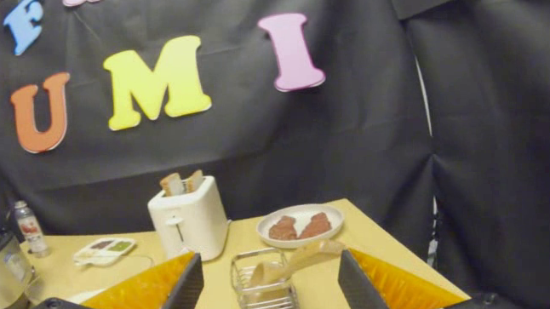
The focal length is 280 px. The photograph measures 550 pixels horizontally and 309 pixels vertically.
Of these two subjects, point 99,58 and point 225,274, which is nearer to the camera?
point 225,274

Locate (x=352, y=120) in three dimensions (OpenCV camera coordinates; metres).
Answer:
(0.255, -0.126, 0.878)

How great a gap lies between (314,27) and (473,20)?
540 millimetres

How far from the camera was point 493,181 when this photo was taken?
0.643 meters

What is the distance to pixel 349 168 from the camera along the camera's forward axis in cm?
89.1

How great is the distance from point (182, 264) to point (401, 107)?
2.971 ft

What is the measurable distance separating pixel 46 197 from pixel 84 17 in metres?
0.816

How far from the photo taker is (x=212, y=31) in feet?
2.788

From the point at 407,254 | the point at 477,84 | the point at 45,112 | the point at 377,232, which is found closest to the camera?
the point at 407,254

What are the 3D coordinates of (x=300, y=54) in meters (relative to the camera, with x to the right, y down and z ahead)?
(0.084, -0.368, 0.842)

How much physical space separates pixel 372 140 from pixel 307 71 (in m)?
0.337

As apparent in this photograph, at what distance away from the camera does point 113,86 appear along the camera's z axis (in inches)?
31.98

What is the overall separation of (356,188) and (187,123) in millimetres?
610

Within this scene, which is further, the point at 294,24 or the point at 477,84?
the point at 294,24

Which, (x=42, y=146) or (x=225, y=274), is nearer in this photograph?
(x=225, y=274)

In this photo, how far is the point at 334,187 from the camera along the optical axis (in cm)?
89.7

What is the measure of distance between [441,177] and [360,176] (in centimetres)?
31.5

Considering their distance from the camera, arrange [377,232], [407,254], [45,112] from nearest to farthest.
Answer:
[407,254], [377,232], [45,112]

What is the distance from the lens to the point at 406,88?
851 millimetres

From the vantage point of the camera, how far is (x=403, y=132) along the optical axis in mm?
870

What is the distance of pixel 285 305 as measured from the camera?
30.3 cm

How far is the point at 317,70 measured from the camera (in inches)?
33.36

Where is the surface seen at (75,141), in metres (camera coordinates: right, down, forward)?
(-0.705, -0.047, 0.784)
